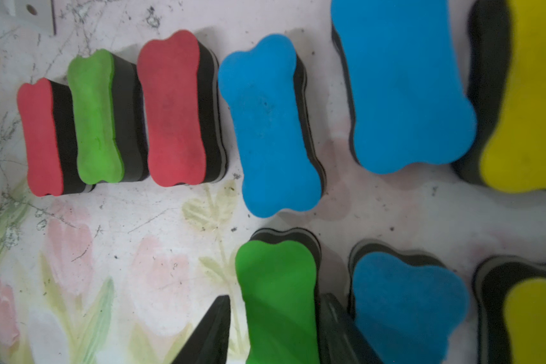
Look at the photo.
Q1. Planning a pinch grasp: is the red eraser @ column 176, row 64 narrower than the 1.9 centimeters finger gap? Yes or no?
A1. no

